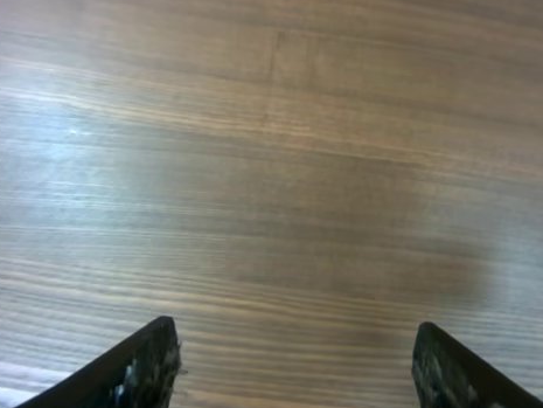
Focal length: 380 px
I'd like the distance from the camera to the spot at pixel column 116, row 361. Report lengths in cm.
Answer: 7.1 cm, roughly.
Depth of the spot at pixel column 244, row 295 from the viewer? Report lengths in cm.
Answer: It's about 32.1 cm away.
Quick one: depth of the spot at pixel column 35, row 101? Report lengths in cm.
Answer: Estimated at 32.0 cm.
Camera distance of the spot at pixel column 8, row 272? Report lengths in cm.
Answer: That's 31.0 cm.
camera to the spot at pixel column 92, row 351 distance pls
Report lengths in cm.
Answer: It's 31.1 cm away.
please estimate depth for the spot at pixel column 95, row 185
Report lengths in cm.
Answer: That's 31.9 cm.
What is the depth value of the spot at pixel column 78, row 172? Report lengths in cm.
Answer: Around 31.9 cm.
